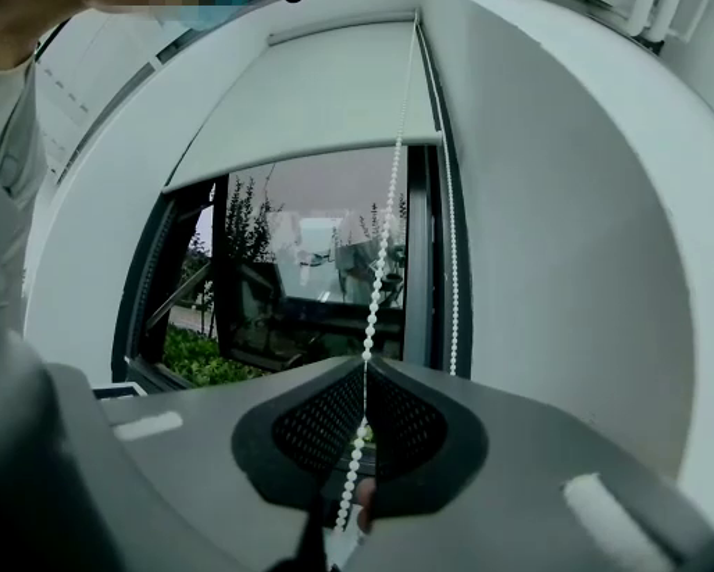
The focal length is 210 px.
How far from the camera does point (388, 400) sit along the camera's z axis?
0.092 m

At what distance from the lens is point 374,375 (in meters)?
0.101

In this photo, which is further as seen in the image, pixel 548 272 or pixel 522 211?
pixel 522 211

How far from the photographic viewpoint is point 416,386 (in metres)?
0.079

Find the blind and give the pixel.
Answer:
(327, 89)

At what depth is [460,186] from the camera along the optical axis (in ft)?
0.920

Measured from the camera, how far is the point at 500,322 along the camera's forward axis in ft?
0.533

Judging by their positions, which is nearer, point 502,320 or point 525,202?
point 525,202

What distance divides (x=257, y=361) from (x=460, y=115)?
85.7 cm

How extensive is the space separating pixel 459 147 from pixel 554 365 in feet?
1.107

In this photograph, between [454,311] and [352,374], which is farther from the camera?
[454,311]

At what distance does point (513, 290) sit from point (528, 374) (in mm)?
64

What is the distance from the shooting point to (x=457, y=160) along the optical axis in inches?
11.50

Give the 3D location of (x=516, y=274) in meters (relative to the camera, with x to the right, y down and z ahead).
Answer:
(0.122, -0.006, 0.137)

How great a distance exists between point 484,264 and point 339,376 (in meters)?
0.198

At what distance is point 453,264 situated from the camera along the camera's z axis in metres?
0.257

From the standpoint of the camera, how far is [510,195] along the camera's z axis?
13.7 cm

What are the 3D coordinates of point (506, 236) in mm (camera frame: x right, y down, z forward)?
(128, -40, 151)
